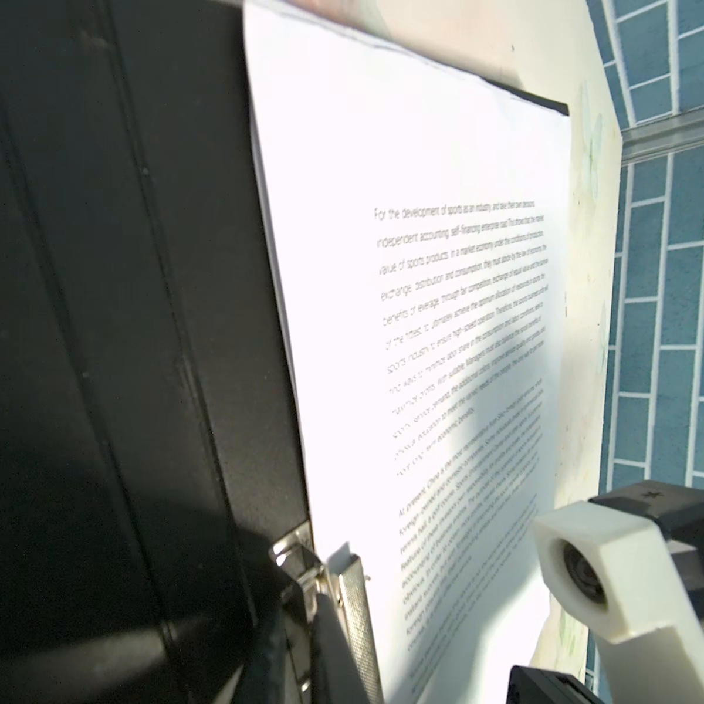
**Question:** Should the hand be moved left or right to match up with the printed sheet at x=416, y=183?
**Answer:** right

**Question:** Operator here: in the gripper camera, should I jog up or down to aim at the printed sheet at x=416, y=183?
**Answer:** up

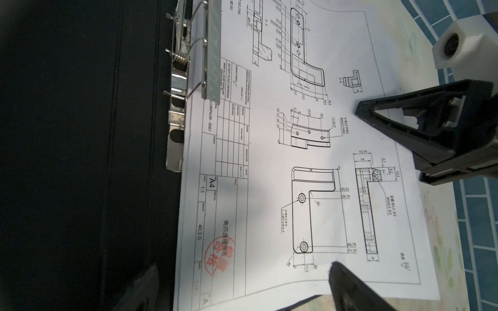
**Question:** Should the hand be moved left or right to match up with the drawing sheet at x=310, y=161?
**Answer:** right

**Question:** Operator here: in the gripper camera, should I jog up or down to aim at the drawing sheet at x=310, y=161?
**Answer:** up

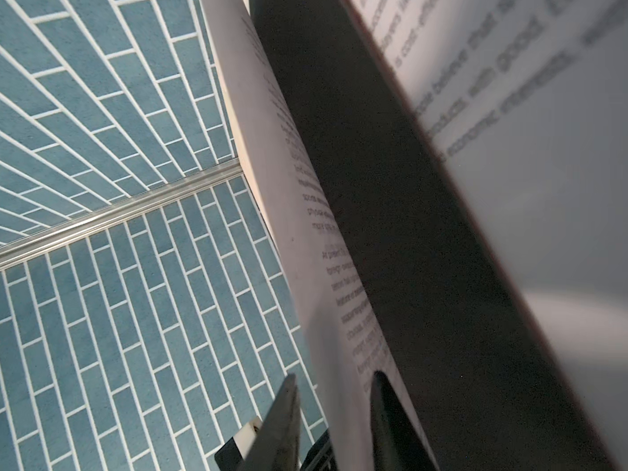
**Question:** Should the hand be moved left or right to match up with the printed sheet at x=544, y=75?
**Answer:** right

**Question:** Operator here: in the gripper camera, should I jog up or down to aim at the printed sheet at x=544, y=75?
**Answer:** up

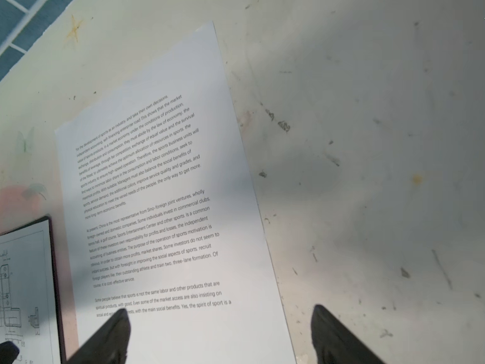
**Question:** Should the hand be moved left or right to match up with the text-only sheet at x=165, y=212?
**Answer:** left

